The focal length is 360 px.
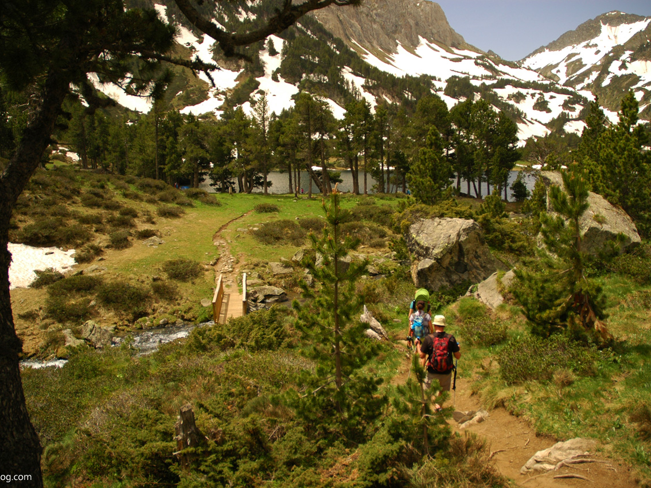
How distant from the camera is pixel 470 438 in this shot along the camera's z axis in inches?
210

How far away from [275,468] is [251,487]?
0.42 m

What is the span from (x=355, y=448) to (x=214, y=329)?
27.0ft

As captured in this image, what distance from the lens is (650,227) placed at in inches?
643

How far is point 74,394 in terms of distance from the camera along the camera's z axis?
843 cm

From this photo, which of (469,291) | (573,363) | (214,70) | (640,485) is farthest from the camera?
(469,291)

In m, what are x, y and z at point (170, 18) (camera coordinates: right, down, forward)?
(-3.27, -4.76, 7.58)

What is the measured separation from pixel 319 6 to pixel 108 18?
116 inches

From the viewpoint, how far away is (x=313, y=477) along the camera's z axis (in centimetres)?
469

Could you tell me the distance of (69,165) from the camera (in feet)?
179

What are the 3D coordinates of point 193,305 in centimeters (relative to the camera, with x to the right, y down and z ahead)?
(-677, 317, 1838)

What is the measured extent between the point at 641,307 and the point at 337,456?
9340 mm

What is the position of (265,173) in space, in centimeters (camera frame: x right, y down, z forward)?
(-820, -975, 4942)

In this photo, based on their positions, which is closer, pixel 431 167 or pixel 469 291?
pixel 469 291

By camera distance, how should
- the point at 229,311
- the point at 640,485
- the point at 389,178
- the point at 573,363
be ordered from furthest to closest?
1. the point at 389,178
2. the point at 229,311
3. the point at 573,363
4. the point at 640,485

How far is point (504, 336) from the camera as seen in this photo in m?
9.62

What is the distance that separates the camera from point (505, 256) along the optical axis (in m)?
17.2

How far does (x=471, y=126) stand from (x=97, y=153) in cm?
5670

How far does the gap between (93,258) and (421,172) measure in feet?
66.8

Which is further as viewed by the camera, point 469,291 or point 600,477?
point 469,291

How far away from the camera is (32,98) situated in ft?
17.8

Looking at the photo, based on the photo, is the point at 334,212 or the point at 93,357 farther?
the point at 93,357

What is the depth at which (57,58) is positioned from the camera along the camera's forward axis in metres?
4.25
